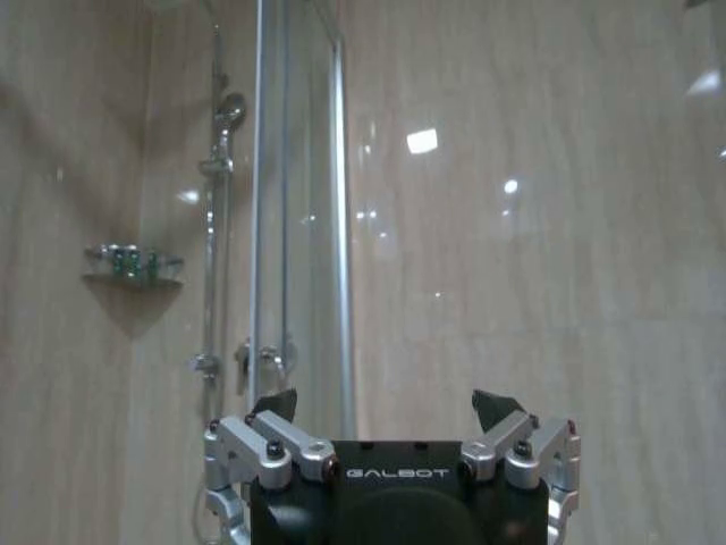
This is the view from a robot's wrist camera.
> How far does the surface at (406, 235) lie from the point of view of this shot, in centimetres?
118.9 cm
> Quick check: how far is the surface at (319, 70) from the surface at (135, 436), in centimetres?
117.2 cm
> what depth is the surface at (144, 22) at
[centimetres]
156.1 cm
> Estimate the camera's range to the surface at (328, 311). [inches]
44.1 in
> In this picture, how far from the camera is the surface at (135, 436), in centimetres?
132.9 cm
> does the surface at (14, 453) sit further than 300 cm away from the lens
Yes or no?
no
